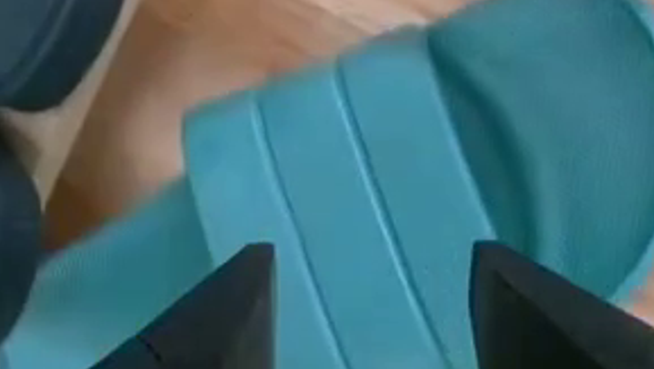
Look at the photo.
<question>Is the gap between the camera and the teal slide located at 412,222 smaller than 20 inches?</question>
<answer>Yes.</answer>
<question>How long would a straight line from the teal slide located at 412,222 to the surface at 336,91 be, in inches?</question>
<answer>1.6 inches</answer>
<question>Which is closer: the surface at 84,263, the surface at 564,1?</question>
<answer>The surface at 564,1, by the look of it.</answer>
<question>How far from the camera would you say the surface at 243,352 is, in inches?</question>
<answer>3.0 inches.</answer>
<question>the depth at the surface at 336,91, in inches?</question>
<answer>7.8 inches from the camera.</answer>
